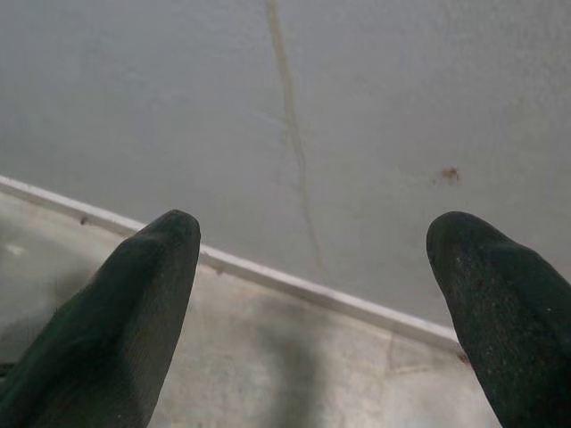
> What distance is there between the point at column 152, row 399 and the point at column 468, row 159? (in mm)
I get 243mm.
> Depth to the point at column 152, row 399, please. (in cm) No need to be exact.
That's 7cm.
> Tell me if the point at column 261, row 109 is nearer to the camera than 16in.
yes
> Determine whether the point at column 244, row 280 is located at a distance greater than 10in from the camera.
yes
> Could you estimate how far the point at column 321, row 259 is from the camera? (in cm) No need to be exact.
49cm or so.
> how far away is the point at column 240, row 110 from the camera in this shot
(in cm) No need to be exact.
About 29cm from the camera.
